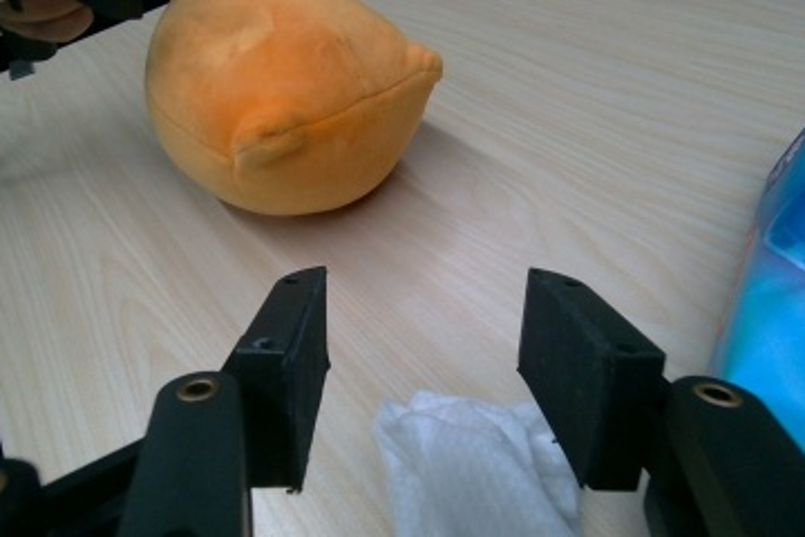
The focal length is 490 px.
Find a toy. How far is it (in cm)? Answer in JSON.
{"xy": [285, 101], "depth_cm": 18.9}
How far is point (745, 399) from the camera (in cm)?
6.5
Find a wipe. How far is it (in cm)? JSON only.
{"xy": [470, 470], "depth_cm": 13.6}
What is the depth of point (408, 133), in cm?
23.0
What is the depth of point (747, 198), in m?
0.22
